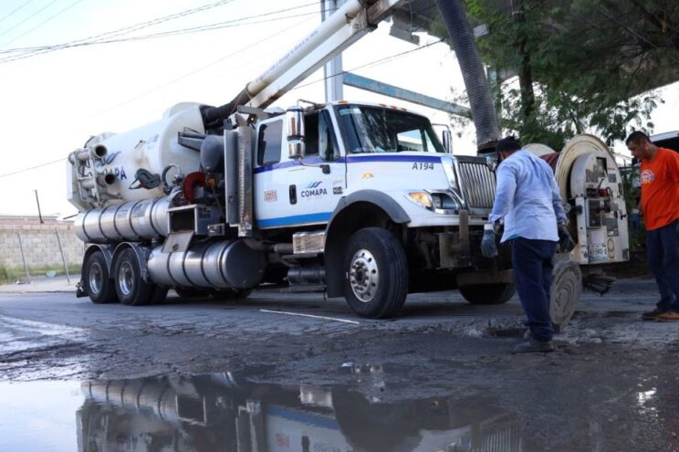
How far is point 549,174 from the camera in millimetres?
5508

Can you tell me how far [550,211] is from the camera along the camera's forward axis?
5368mm

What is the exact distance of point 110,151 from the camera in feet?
43.8

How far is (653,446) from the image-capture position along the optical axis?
118 inches

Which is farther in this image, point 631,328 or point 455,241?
point 455,241

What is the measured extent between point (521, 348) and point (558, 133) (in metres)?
6.81

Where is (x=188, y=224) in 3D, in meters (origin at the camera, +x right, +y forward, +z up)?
(-2.36, 11.29, 0.03)

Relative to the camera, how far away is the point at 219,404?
4.35m

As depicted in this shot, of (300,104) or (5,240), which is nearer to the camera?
(300,104)

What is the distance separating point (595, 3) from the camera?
10142mm

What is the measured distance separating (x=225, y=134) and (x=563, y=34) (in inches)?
216

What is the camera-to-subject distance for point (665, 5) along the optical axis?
9964 millimetres

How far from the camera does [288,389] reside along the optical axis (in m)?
4.64

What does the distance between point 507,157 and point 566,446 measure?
9.58 ft

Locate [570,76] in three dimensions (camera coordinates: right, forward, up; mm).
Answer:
(3764, 11510, 2434)

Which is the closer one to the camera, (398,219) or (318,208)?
(398,219)

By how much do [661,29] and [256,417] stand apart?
9223mm

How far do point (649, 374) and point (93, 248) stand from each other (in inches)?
462

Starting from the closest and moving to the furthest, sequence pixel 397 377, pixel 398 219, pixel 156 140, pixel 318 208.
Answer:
pixel 397 377, pixel 398 219, pixel 318 208, pixel 156 140

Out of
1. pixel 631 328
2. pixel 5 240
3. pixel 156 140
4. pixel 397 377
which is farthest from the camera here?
pixel 5 240

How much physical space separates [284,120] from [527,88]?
454 cm

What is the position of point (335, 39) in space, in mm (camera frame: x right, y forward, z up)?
(-62, 11489, 2982)

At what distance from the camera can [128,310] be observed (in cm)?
1119
